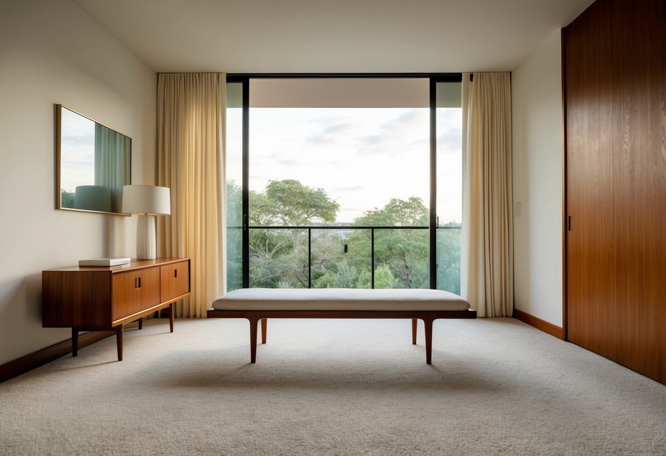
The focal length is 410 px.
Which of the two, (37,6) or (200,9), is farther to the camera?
(200,9)

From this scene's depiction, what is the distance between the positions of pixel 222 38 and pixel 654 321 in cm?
373

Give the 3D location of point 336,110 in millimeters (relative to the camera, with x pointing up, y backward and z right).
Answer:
(2140, -7418, 70)

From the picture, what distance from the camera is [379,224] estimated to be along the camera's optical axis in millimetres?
7645

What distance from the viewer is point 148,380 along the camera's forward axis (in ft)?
7.63

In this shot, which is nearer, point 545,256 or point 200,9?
point 200,9

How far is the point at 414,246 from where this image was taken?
565 centimetres

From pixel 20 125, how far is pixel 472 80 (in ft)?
13.0

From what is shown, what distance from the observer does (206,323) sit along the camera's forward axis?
3.93 m

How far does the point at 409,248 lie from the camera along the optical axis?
18.8ft

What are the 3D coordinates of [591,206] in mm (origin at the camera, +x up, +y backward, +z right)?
(153, -2934, 1863)

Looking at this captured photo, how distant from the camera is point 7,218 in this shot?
236 centimetres

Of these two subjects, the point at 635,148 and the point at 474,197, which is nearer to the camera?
the point at 635,148

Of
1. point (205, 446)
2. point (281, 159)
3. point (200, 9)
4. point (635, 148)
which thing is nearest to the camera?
point (205, 446)

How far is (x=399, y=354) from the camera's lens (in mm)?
2842

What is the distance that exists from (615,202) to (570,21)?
5.19 feet

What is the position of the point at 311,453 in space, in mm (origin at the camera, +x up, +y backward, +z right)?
(-849, -1527, -83)

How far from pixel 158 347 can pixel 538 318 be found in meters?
3.25

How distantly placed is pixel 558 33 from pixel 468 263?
2.22 metres

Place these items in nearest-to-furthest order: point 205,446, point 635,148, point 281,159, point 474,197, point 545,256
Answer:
point 205,446 → point 635,148 → point 545,256 → point 474,197 → point 281,159

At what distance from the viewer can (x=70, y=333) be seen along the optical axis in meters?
2.94

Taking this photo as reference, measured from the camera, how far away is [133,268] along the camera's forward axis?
8.93ft

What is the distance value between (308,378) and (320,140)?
570 cm
